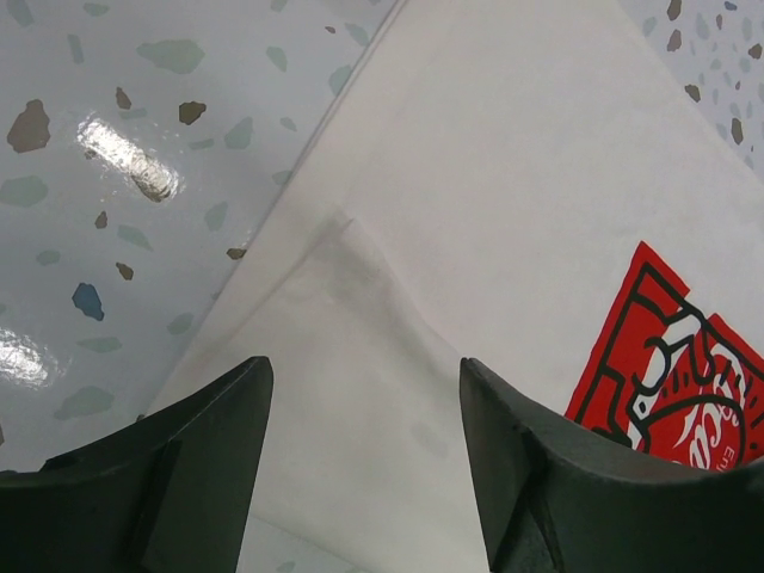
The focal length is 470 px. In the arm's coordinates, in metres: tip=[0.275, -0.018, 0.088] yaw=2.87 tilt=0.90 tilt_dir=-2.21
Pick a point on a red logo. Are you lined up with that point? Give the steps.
Red logo: at (672, 388)
Where the gripper would land if lowered straight down: (299, 338)
Offset right in the image ≈ 0.284 m
Offset up in the image ≈ -0.053 m
Image right, in the arm's axes = (cos(yaw), sin(yaw)) = (cos(2.87), sin(2.87)) = (-0.963, 0.268)
Image up, in the arm's axes = (-sin(yaw), cos(yaw)) = (-0.268, -0.963)
Move = offset right × image right + offset up × image up = 0.284 × (-0.963, 0.268) + (-0.053) × (-0.268, -0.963) = (-0.259, 0.127) m
Target = tip + move = (0.275, -0.018) + (-0.259, 0.127) = (0.016, 0.109) m
Distance to move = √((-0.259)² + 0.127²) = 0.288 m
Lined up (within 0.02 m)? 0.288 ≥ 0.02, so no
